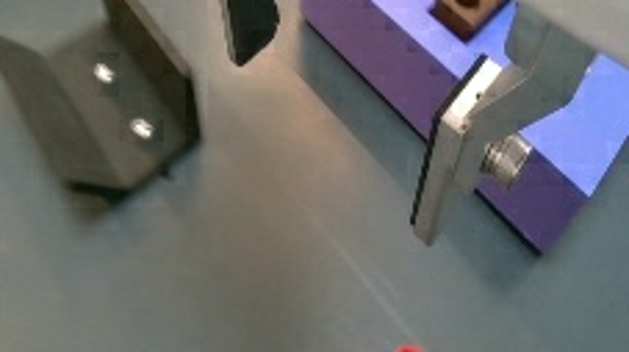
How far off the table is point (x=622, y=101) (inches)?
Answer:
It's 2.1 inches up.
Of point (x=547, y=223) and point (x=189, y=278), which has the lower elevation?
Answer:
It's point (x=189, y=278).
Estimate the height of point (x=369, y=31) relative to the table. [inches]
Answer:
Its height is 1.4 inches.
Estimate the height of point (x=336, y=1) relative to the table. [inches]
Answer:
Its height is 1.3 inches.
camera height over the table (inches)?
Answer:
It's 9.2 inches up.
